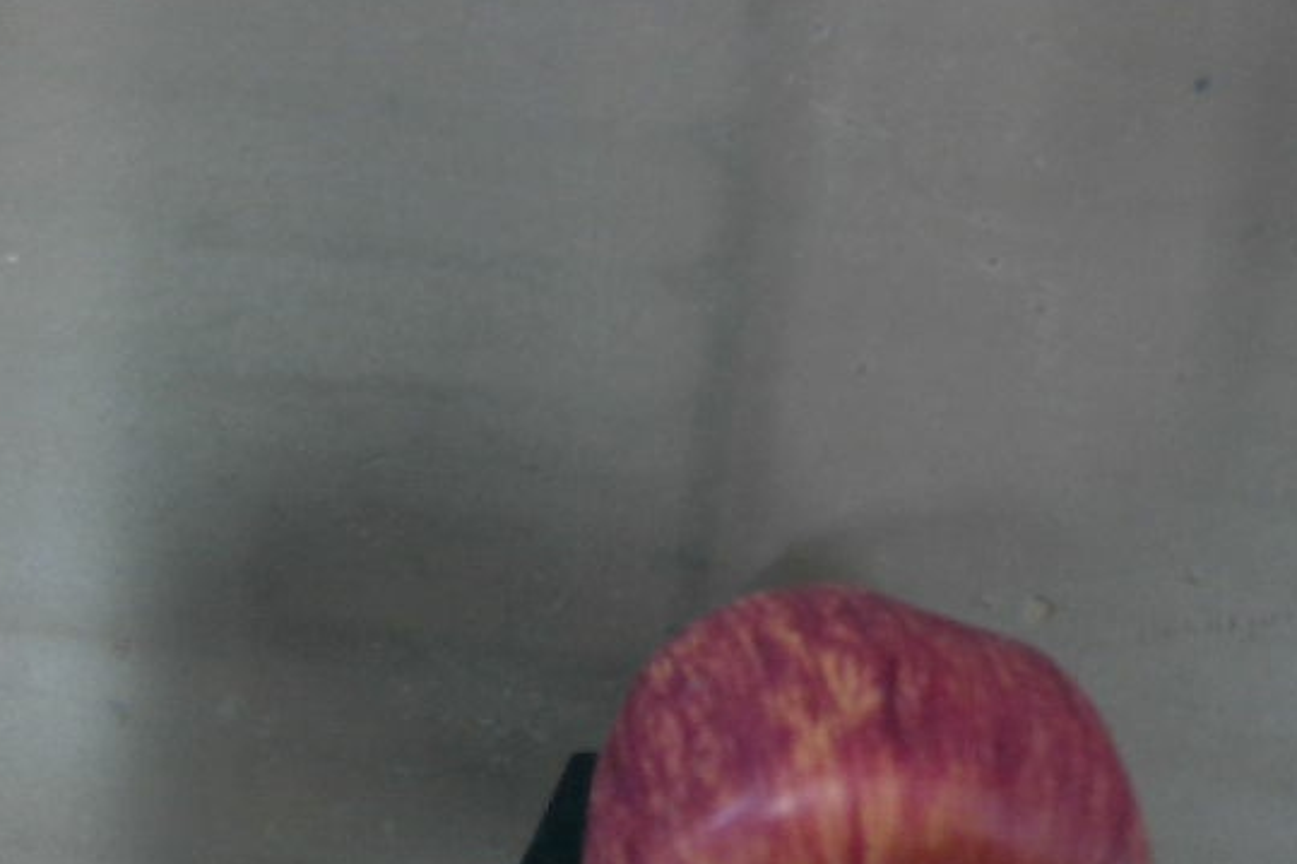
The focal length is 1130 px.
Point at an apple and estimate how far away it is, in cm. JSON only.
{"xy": [867, 821], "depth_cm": 10.2}
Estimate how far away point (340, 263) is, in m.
0.160
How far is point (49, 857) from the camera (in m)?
0.176
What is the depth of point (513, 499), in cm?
16.5
